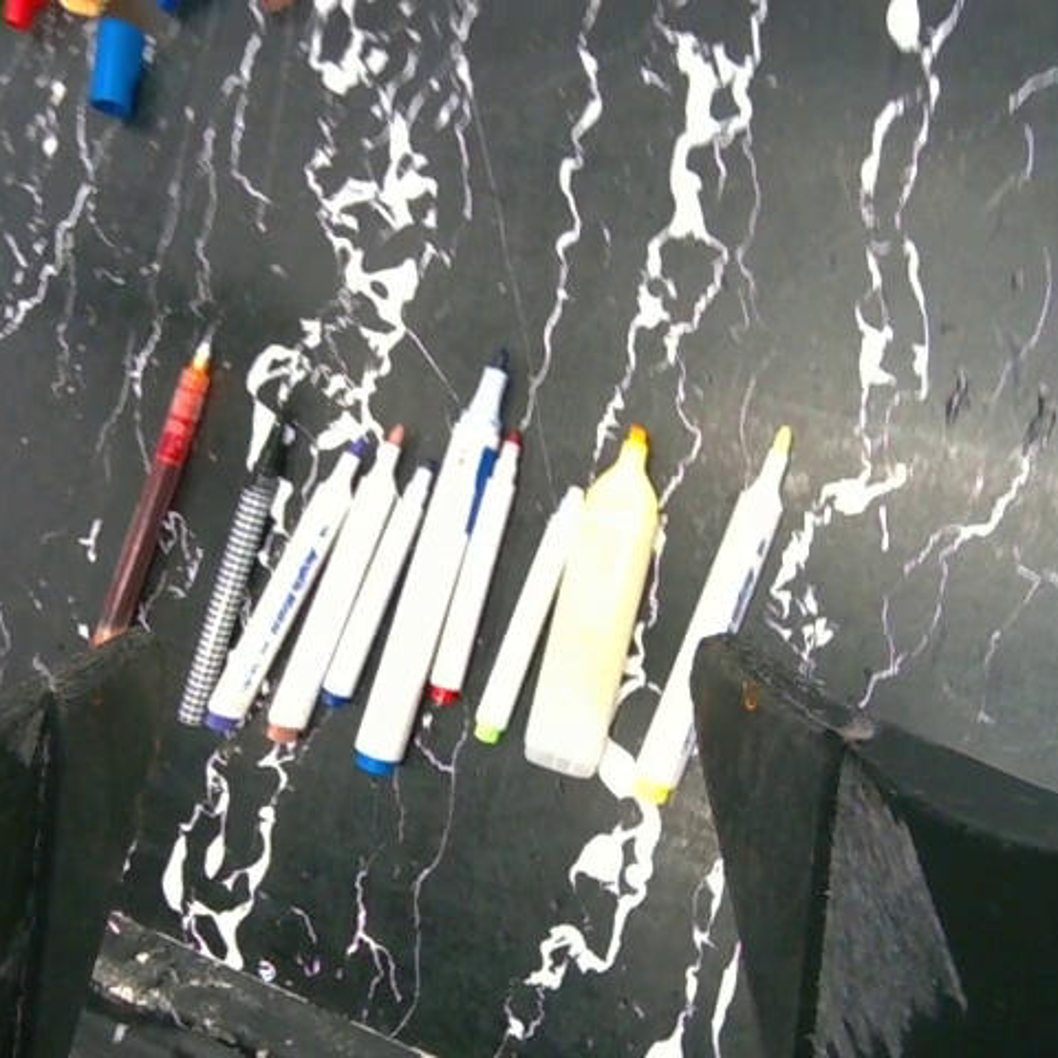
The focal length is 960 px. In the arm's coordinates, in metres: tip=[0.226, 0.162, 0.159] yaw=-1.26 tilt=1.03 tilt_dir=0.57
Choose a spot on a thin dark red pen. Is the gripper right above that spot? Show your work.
Thin dark red pen: pixel (190, 391)
Going straight down, the gripper lands at: (634, 645)
Gap right in the picture ≈ -0.157 m
Gap up in the picture ≈ 0.091 m
Picture right, in the arm's axes = (cos(yaw), sin(yaw)) = (cos(-1.26), sin(-1.26)) = (0.306, -0.952)
Picture up, in the arm's axes = (-sin(yaw), cos(yaw)) = (0.952, 0.306)
Move = gap right * picture right + gap up * picture up = -0.157 * (0.306, -0.952) + 0.091 * (0.952, 0.306) = (0.039, 0.177) m
New position = tip + move = (0.226, 0.162) + (0.039, 0.177) = (0.265, 0.339) m
Length of the move = sqrt(0.039^2 + 0.177^2) = 0.181 m
Lined up (within 0.02 m)? 0.181 >= 0.02, so no
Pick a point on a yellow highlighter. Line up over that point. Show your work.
Yellow highlighter: pixel (607, 567)
Going straight down, the gripper lands at: (634, 645)
Gap right in the picture ≈ -0.005 m
Gap up in the picture ≈ 0.023 m
Picture right, in the arm's axes = (cos(yaw), sin(yaw)) = (cos(-1.26), sin(-1.26)) = (0.306, -0.952)
Picture up, in the arm's axes = (-sin(yaw), cos(yaw)) = (0.952, 0.306)
Move = gap right * picture right + gap up * picture up = -0.005 * (0.306, -0.952) + 0.023 * (0.952, 0.306) = (0.020, 0.012) m
New position = tip + move = (0.226, 0.162) + (0.020, 0.012) = (0.246, 0.174) m
Length of the move = sqrt(0.020^2 + 0.012^2) = 0.023 m
Already lined up (within 0.02 m)? 0.023 >= 0.02, so no
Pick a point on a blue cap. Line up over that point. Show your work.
Blue cap: pixel (120, 42)
Going straight down, the gripper lands at: (634, 645)
Gap right in the picture ≈ -0.187 m
Gap up in the picture ≈ 0.228 m
Picture right, in the arm's axes = (cos(yaw), sin(yaw)) = (cos(-1.26), sin(-1.26)) = (0.306, -0.952)
Picture up, in the arm's axes = (-sin(yaw), cos(yaw)) = (0.952, 0.306)
Move = gap right * picture right + gap up * picture up = -0.187 * (0.306, -0.952) + 0.228 * (0.952, 0.306) = (0.160, 0.248) m
New position = tip + move = (0.226, 0.162) + (0.160, 0.248) = (0.386, 0.410) m
Length of the move = sqrt(0.160^2 + 0.248^2) = 0.295 m
Already lined up (within 0.02 m)? 0.295 >= 0.02, so no
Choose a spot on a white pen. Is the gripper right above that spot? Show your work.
White pen: pixel (730, 583)
Going straight down, the gripper lands at: (634, 645)
Gap right in the picture ≈ 0.029 m
Gap up in the picture ≈ 0.017 m
Picture right, in the arm's axes = (cos(yaw), sin(yaw)) = (cos(-1.26), sin(-1.26)) = (0.306, -0.952)
Picture up, in the arm's axes = (-sin(yaw), cos(yaw)) = (0.952, 0.306)
Move = gap right * picture right + gap up * picture up = 0.029 * (0.306, -0.952) + 0.017 * (0.952, 0.306) = (0.025, -0.022) m
New position = tip + move = (0.226, 0.162) + (0.025, -0.022) = (0.251, 0.140) m
Length of the move = sqrt(0.025^2 + (-0.022)^2) = 0.033 m
Lined up (within 0.02 m)? 0.033 >= 0.02, so no
